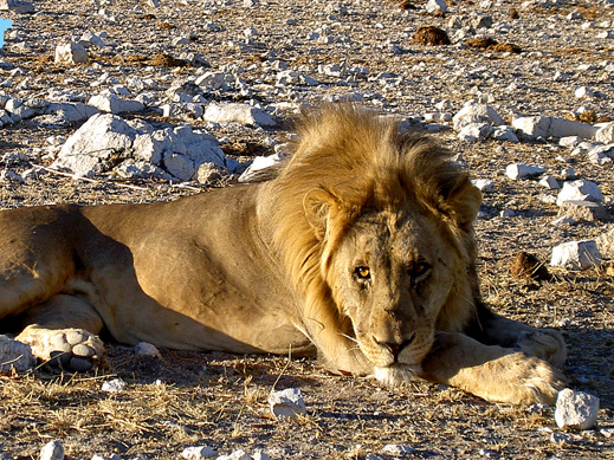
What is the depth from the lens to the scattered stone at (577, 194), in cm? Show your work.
Edges: (556, 199), (603, 196)
True span parallel to the image plane ≈ 33.1 cm
Span in pixels = √((603 - 556)² + (199 - 196)²) = 47 px
Focal length ≈ 1060 px
Depth = focal length · true span / span in pixels = 1060 · 33.1 / 47 = 746.5 cm
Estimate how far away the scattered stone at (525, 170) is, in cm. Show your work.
Edges: (505, 171), (545, 171)
True span parallel to the image plane ≈ 30.8 cm
Span in pixels = 545 - 505 = 40 px
Depth = focal length · true span / span in pixels = 1060 · 30.8 / 40 = 816.2 cm
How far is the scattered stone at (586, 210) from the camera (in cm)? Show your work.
Edges: (560, 209), (606, 212)
True span parallel to the image plane ≈ 31.4 cm
Span in pixels = √((606 - 560)² + (212 - 209)²) = 46 px
Depth = focal length · true span / span in pixels = 1060 · 31.4 / 46 = 723.6 cm
